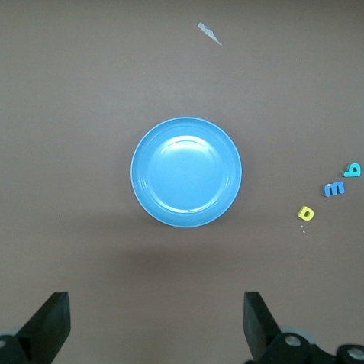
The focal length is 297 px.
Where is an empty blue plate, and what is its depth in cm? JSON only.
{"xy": [186, 172], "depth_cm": 54.5}
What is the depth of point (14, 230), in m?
0.557
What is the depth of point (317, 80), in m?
0.536
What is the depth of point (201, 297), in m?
0.578
